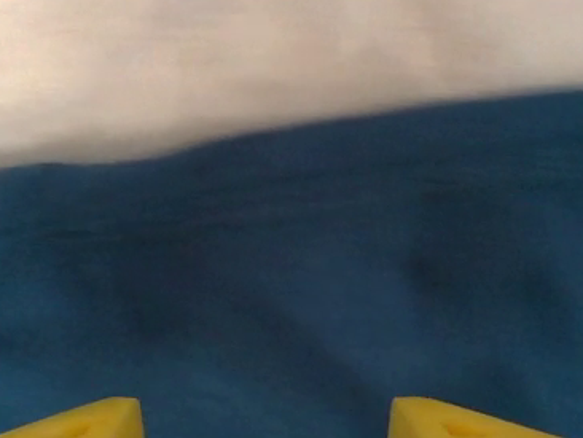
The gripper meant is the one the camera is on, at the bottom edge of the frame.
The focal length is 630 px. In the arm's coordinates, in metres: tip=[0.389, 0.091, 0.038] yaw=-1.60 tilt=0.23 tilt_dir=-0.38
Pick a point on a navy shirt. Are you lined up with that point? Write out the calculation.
Navy shirt: at (399, 274)
Going straight down, the gripper lands at: (256, 370)
Error right in the image ≈ 0.024 m
Error up in the image ≈ 0.018 m
Image right, in the arm's axes = (cos(yaw), sin(yaw)) = (cos(-1.60), sin(-1.60)) = (-0.029, -1.000)
Image up, in the arm's axes = (-sin(yaw), cos(yaw)) = (1.000, -0.029)
Move = error right · image right + error up · image up = 0.024 · (-0.029, -1.000) + 0.018 · (1.000, -0.029) = (0.017, -0.025) m
Goal = tip + move = (0.389, 0.091) + (0.017, -0.025) = (0.406, 0.066) m
Length of the move = √(0.017² + (-0.025)²) = 0.030 m
Lined up (within 0.02 m)? 0.030 ≥ 0.02, so no
